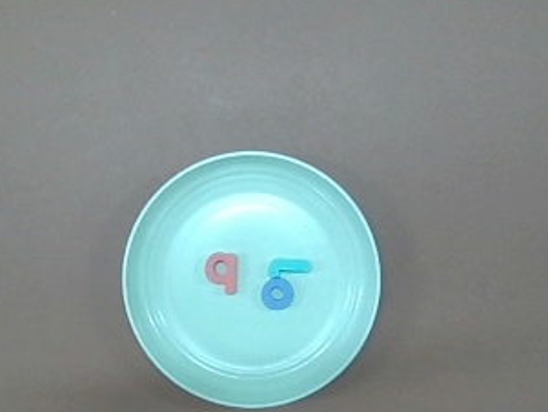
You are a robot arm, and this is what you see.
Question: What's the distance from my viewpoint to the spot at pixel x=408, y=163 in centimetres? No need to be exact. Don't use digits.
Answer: Fifty-seven centimetres.

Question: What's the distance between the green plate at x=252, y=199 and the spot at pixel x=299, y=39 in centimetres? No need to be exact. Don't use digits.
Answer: Thirteen centimetres.

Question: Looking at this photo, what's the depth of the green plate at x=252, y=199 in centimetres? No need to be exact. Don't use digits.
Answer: Fifty-six centimetres.

